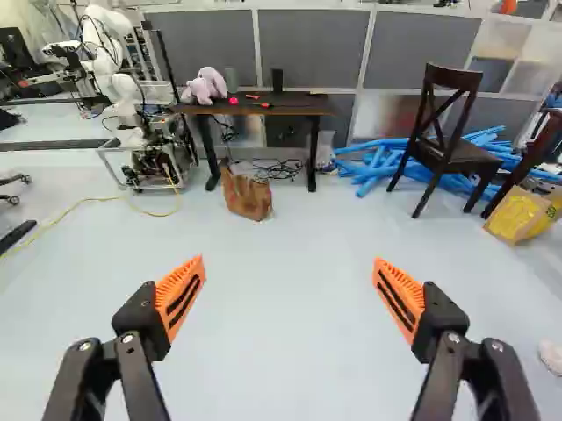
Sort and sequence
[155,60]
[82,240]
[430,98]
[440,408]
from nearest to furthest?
[440,408] < [430,98] < [82,240] < [155,60]

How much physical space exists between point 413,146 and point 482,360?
167.5cm

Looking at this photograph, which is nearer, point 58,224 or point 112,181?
point 58,224

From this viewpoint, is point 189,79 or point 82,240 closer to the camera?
point 82,240

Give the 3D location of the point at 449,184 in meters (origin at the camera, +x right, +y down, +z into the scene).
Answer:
(1.367, -0.304, 1.787)

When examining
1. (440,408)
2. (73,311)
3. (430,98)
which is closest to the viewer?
(440,408)

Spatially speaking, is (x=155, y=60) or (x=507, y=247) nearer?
(x=507, y=247)

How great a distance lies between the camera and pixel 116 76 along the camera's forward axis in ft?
3.932

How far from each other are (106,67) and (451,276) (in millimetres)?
2238

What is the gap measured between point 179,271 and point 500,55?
2696 mm

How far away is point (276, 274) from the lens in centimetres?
115.2

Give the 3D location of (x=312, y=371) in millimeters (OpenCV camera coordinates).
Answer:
(88, 594, 819)

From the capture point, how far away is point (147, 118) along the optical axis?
149.6cm

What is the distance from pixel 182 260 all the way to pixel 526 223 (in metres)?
2.084

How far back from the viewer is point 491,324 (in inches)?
36.88

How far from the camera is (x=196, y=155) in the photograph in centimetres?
197.1

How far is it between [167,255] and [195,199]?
1.853 feet

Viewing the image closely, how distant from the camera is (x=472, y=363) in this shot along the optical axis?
4.00 inches

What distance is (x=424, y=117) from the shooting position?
189.8 centimetres

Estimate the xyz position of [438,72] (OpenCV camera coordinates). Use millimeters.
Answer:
(786, -781, 1085)

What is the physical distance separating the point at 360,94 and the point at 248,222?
1475 millimetres

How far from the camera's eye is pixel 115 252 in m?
1.278

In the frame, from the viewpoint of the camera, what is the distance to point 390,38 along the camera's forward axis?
1576mm
